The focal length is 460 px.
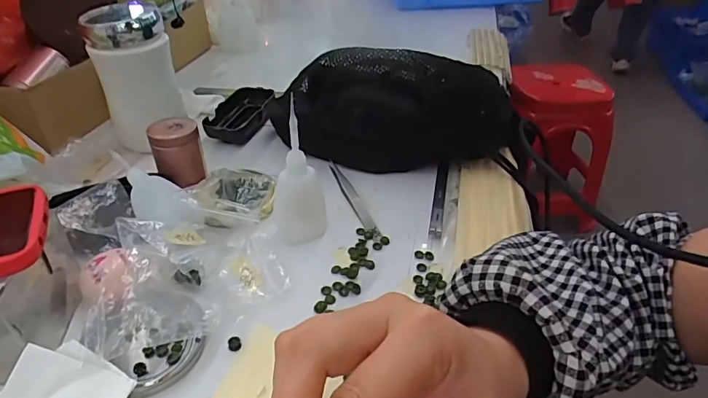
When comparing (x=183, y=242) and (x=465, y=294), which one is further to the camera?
(x=183, y=242)

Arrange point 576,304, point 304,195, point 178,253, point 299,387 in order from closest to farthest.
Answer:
point 299,387 → point 576,304 → point 178,253 → point 304,195

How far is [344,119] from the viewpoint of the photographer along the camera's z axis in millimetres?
456

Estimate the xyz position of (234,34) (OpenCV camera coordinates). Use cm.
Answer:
(-20.6, -28.4, 79.6)

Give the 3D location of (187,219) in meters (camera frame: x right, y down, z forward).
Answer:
(-0.138, 0.017, 0.381)

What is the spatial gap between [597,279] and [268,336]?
0.225 metres

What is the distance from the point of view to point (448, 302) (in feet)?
0.899

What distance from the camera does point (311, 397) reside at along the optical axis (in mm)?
161

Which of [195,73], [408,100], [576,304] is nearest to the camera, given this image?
[576,304]

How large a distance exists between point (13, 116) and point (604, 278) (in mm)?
560

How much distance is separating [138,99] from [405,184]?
286 mm

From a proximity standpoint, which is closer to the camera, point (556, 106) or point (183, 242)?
point (183, 242)

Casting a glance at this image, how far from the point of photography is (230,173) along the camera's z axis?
1.458 ft

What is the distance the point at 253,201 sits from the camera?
41.4 centimetres

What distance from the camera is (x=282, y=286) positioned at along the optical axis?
341mm

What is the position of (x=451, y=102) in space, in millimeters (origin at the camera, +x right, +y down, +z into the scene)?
(95, -93, 445)

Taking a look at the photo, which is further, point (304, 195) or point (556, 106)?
point (556, 106)

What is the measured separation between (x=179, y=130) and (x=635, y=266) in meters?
0.384

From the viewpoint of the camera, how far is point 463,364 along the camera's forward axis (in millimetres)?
176

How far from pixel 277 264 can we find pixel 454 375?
0.691ft

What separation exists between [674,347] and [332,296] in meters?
0.232

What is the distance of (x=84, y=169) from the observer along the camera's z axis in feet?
1.599

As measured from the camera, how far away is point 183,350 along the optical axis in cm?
30.7
